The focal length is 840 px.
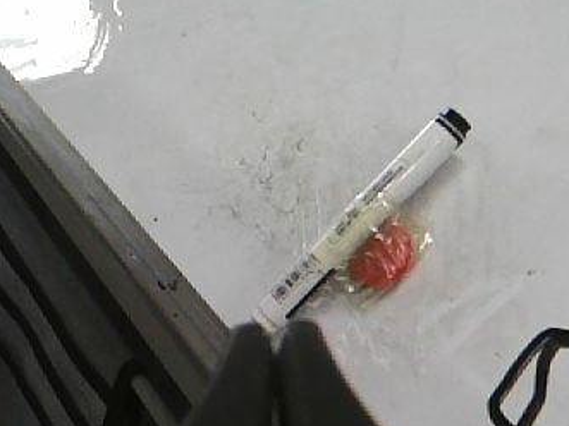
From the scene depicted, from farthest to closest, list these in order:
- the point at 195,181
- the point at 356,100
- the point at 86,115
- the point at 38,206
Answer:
the point at 38,206, the point at 86,115, the point at 195,181, the point at 356,100

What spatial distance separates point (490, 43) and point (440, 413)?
164 millimetres

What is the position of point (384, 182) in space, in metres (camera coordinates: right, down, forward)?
(0.043, -0.013, 0.362)

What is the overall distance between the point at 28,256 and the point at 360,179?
13.47 inches

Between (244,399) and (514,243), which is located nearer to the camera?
(244,399)

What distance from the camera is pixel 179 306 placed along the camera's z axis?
1.280 feet

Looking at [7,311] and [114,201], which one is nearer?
[114,201]

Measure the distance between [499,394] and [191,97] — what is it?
9.32 inches

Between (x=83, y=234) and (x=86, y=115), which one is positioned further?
(x=86, y=115)

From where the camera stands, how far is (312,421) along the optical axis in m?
0.09

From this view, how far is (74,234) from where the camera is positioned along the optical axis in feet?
1.57

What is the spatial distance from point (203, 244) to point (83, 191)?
3.70 inches

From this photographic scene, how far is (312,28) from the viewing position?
1.429 ft

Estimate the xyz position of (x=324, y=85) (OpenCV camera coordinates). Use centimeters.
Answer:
(2.0, -6.4, 41.4)

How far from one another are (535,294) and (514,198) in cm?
4.2

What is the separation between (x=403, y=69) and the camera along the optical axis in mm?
393

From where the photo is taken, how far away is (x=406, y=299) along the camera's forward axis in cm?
33.9

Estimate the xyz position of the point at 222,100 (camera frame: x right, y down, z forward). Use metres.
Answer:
(-0.033, -0.060, 0.445)

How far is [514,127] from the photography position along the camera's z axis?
1.144 ft

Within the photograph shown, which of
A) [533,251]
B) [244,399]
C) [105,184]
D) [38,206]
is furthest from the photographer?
[38,206]

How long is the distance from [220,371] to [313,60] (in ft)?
1.12

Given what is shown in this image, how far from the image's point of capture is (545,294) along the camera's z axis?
0.31 m

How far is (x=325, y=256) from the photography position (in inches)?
14.35
